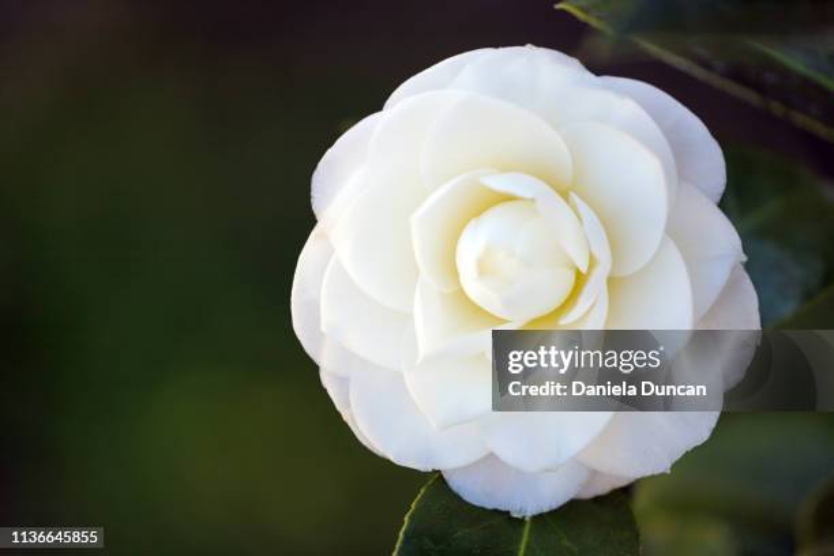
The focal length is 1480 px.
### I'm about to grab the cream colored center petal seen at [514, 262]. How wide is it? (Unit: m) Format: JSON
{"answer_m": 0.022}

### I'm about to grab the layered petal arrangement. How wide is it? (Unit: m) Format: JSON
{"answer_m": 0.087}

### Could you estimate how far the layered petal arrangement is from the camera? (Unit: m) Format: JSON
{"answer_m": 0.274}

